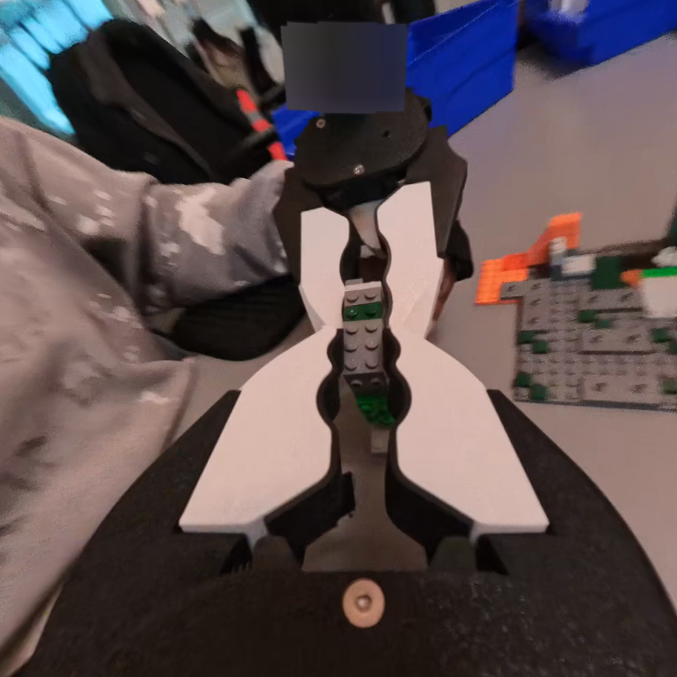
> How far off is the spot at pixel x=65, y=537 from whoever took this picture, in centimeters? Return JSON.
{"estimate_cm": 22.2}
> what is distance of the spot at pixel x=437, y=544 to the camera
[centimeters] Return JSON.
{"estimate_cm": 6.8}
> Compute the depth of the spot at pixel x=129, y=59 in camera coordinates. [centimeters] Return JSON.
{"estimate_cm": 95.3}
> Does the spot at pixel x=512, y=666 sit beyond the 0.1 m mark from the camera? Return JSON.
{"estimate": false}
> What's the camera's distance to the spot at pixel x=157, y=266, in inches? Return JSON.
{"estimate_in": 14.8}
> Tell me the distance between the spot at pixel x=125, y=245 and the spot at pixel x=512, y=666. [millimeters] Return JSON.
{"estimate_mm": 389}
